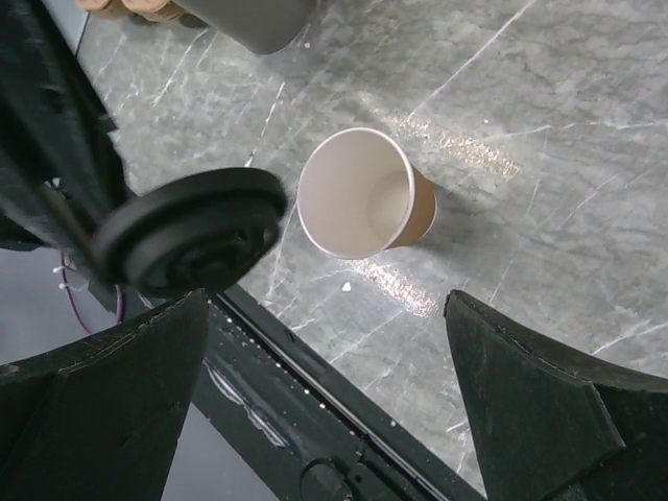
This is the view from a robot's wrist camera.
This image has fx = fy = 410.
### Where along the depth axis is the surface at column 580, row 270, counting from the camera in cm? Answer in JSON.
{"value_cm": 28.5}

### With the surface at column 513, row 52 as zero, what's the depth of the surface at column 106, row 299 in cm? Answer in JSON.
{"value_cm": 26.1}

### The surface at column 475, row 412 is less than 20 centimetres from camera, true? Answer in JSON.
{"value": true}

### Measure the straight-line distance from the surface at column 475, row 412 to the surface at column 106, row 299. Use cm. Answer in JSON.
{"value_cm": 58.6}

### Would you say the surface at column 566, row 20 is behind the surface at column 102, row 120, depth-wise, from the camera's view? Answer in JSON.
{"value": true}

